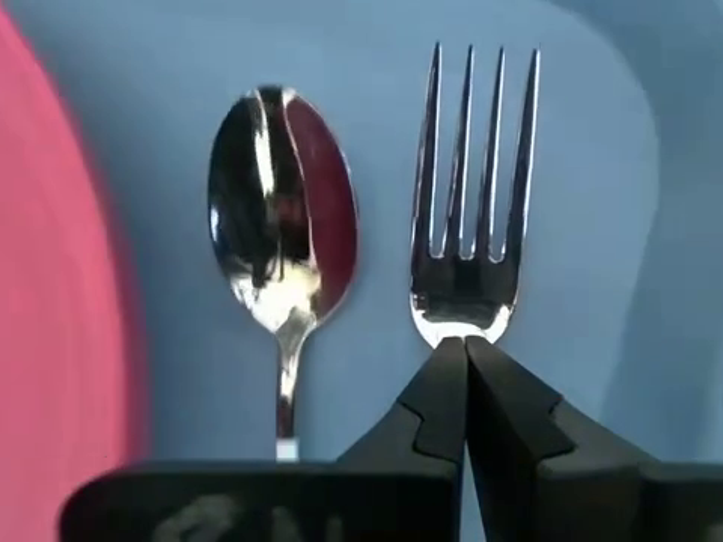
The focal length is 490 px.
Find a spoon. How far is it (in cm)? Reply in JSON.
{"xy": [280, 197], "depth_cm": 10.4}
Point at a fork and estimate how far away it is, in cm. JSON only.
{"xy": [466, 283], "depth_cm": 11.6}
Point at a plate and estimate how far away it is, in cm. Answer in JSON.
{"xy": [14, 271], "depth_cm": 11.7}
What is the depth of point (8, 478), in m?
0.115
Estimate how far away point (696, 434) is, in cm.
9.9
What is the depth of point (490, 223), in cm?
11.8
